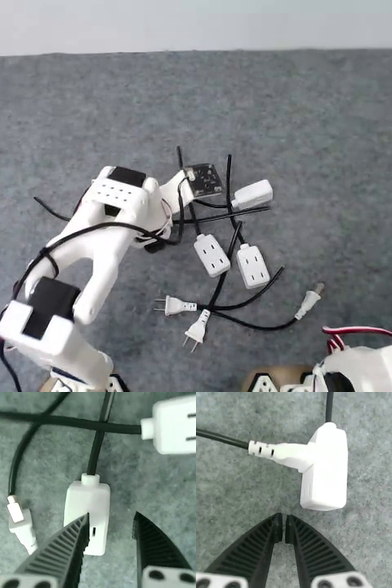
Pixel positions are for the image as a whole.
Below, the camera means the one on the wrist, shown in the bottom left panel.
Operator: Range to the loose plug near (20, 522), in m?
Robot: In camera coordinates, the loose plug near (20, 522) has a depth of 0.133 meters.
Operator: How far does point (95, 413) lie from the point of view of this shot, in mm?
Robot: In this image, the depth of point (95, 413) is roughly 106 millimeters.
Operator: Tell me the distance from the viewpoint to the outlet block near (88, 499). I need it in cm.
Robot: From the viewpoint of this photo, the outlet block near (88, 499) is 12.3 centimeters away.
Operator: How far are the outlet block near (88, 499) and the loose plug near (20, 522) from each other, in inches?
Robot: The distance of the outlet block near (88, 499) from the loose plug near (20, 522) is about 2.0 inches.
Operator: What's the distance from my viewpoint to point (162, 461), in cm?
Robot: Looking through the camera, point (162, 461) is about 11.5 centimeters away.
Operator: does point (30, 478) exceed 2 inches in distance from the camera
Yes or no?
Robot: Yes.
